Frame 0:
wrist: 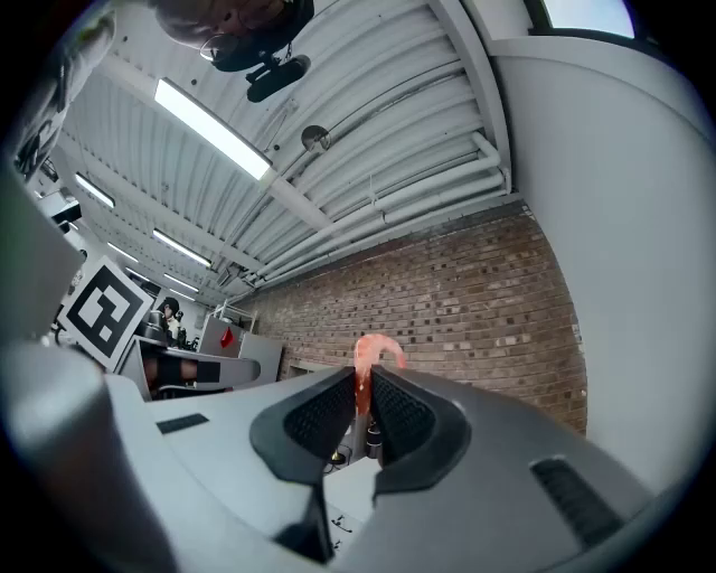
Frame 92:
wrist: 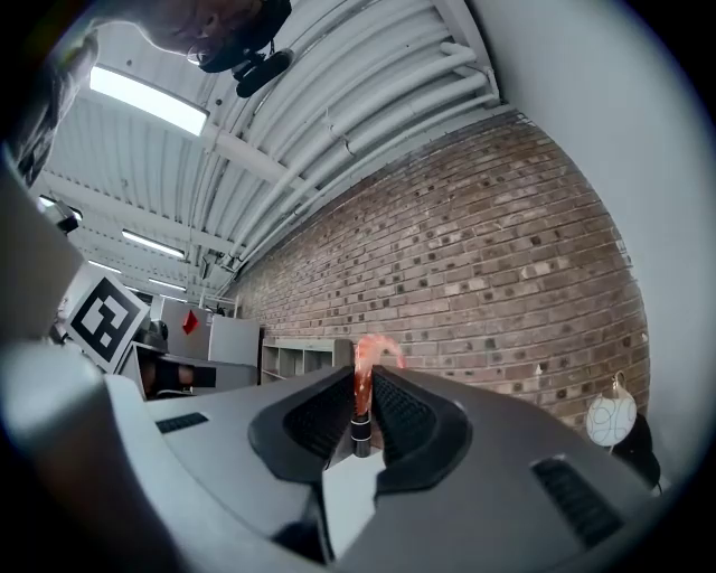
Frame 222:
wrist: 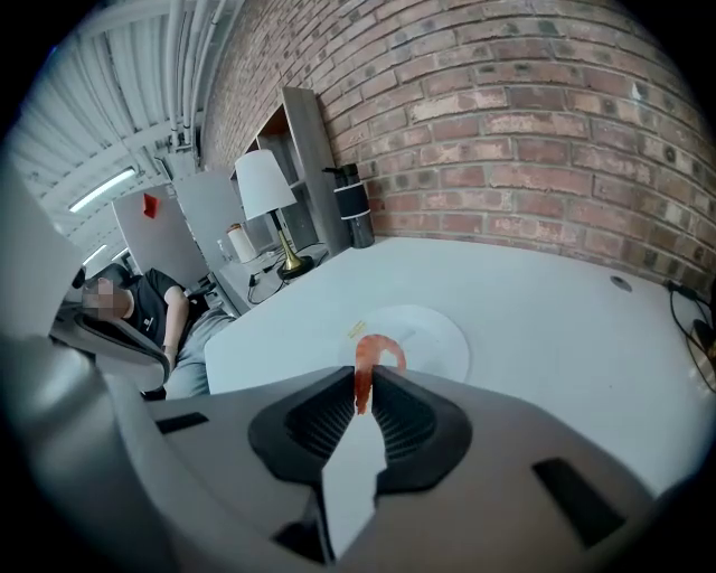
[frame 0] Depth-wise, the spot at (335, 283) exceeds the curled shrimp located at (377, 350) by 1.70 meters.
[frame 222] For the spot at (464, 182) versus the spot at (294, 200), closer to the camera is the spot at (464, 182).
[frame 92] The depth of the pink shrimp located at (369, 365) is 0.11 meters.
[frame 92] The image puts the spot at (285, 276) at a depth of 1.57 meters.
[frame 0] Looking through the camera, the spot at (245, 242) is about 2.28 meters away.
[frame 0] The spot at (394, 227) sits 1.46 meters from the camera.
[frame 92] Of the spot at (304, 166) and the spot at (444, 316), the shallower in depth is the spot at (444, 316).
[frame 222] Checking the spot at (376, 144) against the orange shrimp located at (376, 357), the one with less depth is the orange shrimp located at (376, 357).
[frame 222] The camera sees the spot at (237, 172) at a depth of 0.35 meters.
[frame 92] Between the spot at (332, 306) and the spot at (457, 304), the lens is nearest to the spot at (457, 304).
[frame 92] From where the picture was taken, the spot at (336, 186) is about 1.28 meters away.
